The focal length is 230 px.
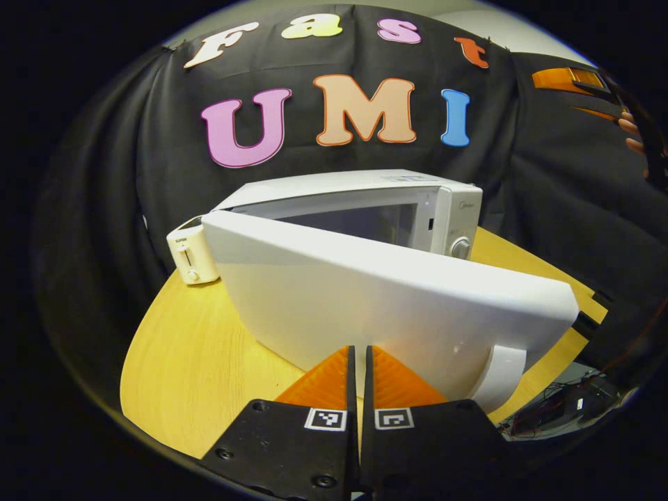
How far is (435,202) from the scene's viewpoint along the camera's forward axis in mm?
317

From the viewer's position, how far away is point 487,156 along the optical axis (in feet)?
2.318

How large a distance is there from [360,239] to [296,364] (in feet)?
0.795

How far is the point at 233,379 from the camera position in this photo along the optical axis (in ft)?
0.842

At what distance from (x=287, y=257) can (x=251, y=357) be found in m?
0.263

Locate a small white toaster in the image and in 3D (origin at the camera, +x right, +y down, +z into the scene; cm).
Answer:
(193, 251), at (-34.5, 0.1, 46.5)

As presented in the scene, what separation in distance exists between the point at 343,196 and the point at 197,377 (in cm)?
38.8

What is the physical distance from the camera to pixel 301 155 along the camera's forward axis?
0.640m

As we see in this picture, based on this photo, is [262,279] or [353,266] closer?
[353,266]

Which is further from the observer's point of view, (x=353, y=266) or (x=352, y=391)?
(x=353, y=266)

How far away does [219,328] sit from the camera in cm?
36.3

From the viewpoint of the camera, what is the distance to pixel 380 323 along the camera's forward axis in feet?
0.411

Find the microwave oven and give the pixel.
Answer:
(362, 209)

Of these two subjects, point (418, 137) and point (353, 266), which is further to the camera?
point (418, 137)

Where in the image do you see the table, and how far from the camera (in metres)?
(195, 355), 0.291 metres

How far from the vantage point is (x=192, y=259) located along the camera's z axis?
1.547ft

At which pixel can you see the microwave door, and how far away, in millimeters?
(396, 307), 112 millimeters

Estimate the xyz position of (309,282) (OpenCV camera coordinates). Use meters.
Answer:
(-0.017, 0.024, 0.147)

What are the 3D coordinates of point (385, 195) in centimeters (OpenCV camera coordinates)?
(7.0, -8.7, 29.7)

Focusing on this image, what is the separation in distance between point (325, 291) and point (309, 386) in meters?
0.069

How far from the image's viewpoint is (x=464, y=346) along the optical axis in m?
0.096
